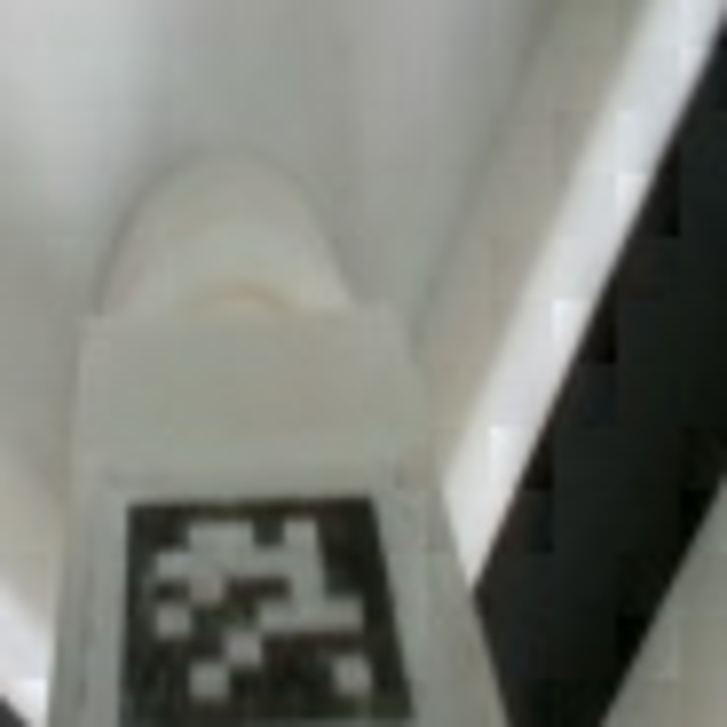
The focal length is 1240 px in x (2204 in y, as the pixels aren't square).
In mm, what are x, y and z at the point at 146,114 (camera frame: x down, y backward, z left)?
(-18, -154, 27)

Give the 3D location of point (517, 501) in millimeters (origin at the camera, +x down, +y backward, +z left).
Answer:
(11, -172, -20)

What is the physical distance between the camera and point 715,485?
0.18 meters

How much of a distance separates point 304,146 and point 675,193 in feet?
0.16

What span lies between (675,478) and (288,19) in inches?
2.51

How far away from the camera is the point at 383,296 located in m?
0.16

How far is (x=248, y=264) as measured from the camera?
0.496ft

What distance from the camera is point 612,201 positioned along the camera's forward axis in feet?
0.54

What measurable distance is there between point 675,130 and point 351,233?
42 mm

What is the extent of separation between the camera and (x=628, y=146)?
165 mm

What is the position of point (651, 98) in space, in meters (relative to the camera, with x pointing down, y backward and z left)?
(-0.019, -0.164, -0.036)

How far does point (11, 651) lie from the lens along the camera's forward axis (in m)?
0.15

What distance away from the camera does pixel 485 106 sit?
0.528ft

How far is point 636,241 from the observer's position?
0.557ft

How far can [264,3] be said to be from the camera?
0.15m
